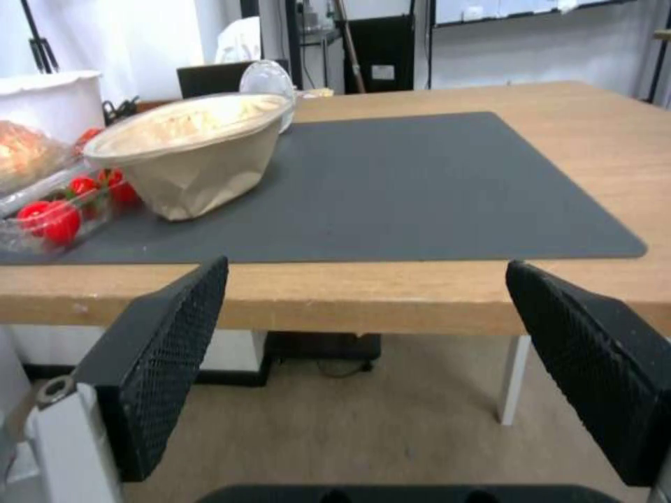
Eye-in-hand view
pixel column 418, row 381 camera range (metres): 1.144
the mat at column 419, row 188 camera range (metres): 0.331
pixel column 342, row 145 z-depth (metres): 0.477
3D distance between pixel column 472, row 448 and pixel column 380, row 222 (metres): 0.869
